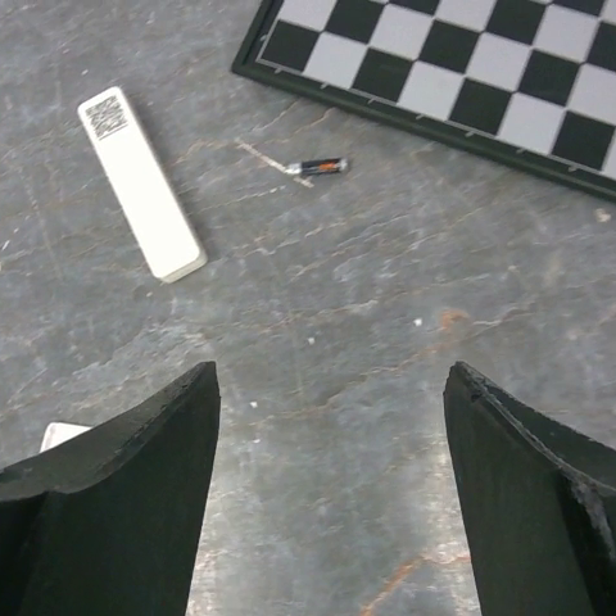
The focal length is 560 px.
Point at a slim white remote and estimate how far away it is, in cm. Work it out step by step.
Pixel: (164, 234)
Edge pixels: (117, 197), (163, 174)
Size in the image = √((163 - 117)² + (197 - 174)²) = 51 px
Actual size ≈ 3.6 cm
Depth = focal length · actual size / size in the image = 560 · 3.6 / 51 = 39.5 cm
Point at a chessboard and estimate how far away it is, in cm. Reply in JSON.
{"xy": [565, 86], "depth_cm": 37.0}
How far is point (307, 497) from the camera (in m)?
0.36
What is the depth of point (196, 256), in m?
0.37
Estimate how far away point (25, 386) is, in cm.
39.1
